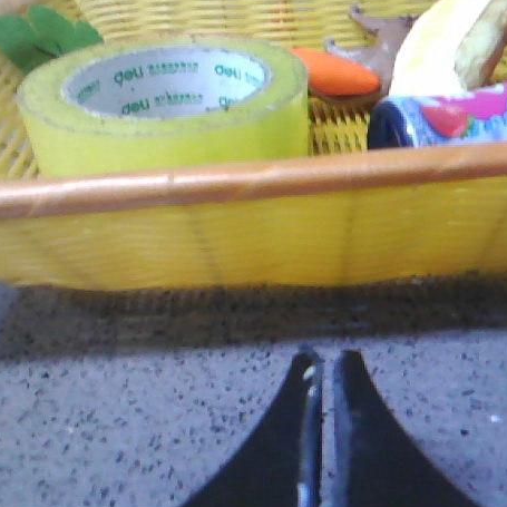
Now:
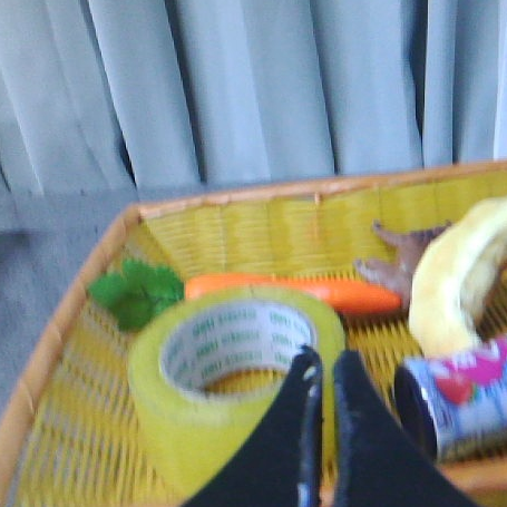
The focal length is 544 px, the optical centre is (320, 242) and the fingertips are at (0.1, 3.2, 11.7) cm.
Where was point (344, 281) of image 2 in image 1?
[313, 52]
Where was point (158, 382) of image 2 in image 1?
[56, 102]
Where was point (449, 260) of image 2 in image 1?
[444, 23]
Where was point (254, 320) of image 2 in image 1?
[196, 76]
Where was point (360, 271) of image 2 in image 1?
[333, 50]
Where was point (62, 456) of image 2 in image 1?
out of view
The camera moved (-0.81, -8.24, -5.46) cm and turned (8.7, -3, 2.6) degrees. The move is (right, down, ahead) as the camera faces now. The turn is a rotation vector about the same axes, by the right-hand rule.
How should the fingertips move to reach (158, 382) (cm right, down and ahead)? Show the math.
In image 1: (56, 102)
Lens distortion: small
With the camera's turn undone = (56, 102) rotated by (-8.7, 3, -2.6) degrees = (92, 200)
Parallax in y = 200 - 382 = -182 px
Pixels from centre = 200 - 242 = -42 px
Depth = (focal length · move down - pixels from centre · move ahead) / parallax = (544 · (-8.24) - (-42) · (-5.46)) / (-182) = (-4482.56 - 229.32) / (-182) = -4711.88 / (-182) = 25.9 cm
Right of the camera = (x - centre x) · depth / focal length = (158 - 320) · 25.9 / 544 = -7.7 cm
Down from the camera = (y - centre y) · depth / focal length = (382 - 242) · 25.9 / 544 = 6.7 cm
From the fingertips = (right, down, depth) - fingertips = (-7.7, 6.7, 25.9) - (0.1, 3.2, 11.7) = (-7.8, 3.5, 14.2) cm
If I closed now, would that point be between the fingertips? no
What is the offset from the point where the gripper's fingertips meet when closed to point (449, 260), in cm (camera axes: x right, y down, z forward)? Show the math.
In image 1: (444, 23)
Lens distortion: small
With the camera's turn undone = (444, 23) rotated by (-8.7, 3, -2.6) degrees = (460, 106)
Parallax in y = 106 - 260 = -154 px
Pixels from centre = 106 - 242 = -136 px
Depth = (focal length · move down - pixels from centre · move ahead) / parallax = (544 · (-8.24) - (-136) · (-5.46)) / (-154) = (-4482.56 - 742.56) / (-154) = -5225.12 / (-154) = 33.9 cm
Right of the camera = (x - centre x) · depth / focal length = (449 - 320) · 33.9 / 544 = 8.0 cm
Down from the camera = (y - centre y) · depth / focal length = (260 - 242) · 33.9 / 544 = 1.1 cm
From the fingertips = (right, down, depth) - fingertips = (8.0, 1.1, 33.9) - (0.1, 3.2, 11.7) = (7.9, -2.1, 22.2) cm
If I closed now, would that point be between the fingertips? no
